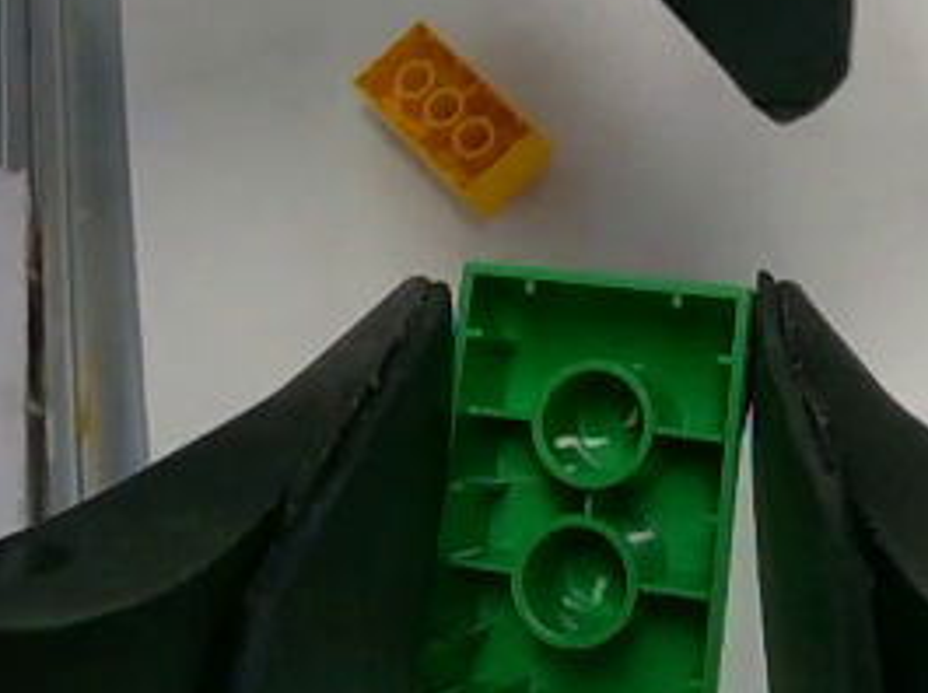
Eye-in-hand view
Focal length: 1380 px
The true width of the orange-yellow brick is 1.3 inches.
Depth comparison of the green lego at (597, 386) and the orange-yellow brick: the farther is the orange-yellow brick.
From the orange-yellow brick at (439, 106) to the green lego at (597, 386) it is 12.3 inches.
